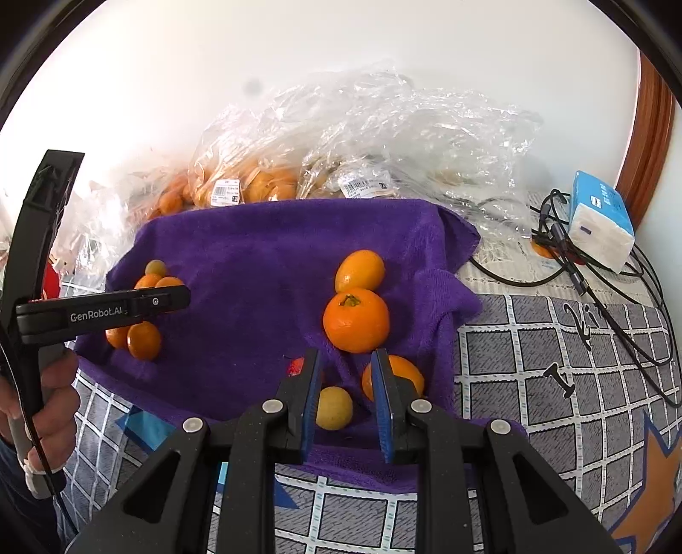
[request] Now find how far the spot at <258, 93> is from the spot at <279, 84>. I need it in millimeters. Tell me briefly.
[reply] 36 millimetres or so.
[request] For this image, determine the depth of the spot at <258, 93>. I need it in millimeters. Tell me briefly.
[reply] 282 millimetres, roughly.
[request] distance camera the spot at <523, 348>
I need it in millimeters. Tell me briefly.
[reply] Maybe 159 millimetres.
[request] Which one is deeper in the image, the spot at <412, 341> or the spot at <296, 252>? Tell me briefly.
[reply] I think the spot at <296, 252>.
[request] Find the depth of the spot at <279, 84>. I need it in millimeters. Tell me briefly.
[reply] 271 millimetres.
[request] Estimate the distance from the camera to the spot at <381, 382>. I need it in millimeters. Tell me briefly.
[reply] 96 millimetres from the camera.
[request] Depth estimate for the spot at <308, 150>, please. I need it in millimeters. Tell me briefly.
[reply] I'd say 293 millimetres.
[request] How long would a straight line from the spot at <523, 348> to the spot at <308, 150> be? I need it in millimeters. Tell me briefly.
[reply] I get 311 millimetres.
